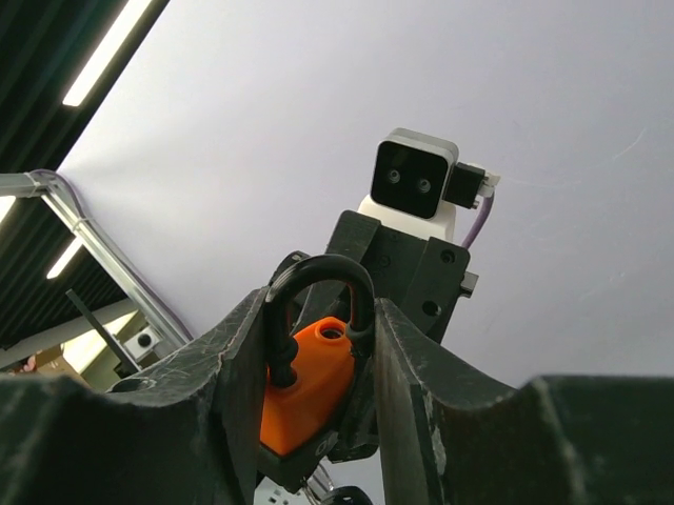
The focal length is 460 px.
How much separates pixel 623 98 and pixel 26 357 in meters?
4.738

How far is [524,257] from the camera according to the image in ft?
2.141

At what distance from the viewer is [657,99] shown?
1.881 feet

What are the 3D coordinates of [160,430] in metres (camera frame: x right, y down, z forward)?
(-0.020, 0.020, 0.050)

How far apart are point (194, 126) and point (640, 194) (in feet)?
2.170

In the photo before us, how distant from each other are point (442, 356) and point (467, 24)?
631 millimetres

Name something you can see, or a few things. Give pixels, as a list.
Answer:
- dark shackle [319,276]

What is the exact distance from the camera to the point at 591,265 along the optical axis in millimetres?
631

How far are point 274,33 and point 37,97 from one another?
1.902 m

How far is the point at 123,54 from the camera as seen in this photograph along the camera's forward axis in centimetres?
224.6

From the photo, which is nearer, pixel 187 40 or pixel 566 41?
pixel 566 41

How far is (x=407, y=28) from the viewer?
630 mm

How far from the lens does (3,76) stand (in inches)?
72.45

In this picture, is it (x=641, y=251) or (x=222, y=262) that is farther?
(x=222, y=262)

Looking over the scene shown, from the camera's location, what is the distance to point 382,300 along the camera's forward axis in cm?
14.0

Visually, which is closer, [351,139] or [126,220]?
[351,139]

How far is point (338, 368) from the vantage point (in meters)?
0.148

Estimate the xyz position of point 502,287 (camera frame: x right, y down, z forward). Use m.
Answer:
(0.242, 0.052, 0.668)
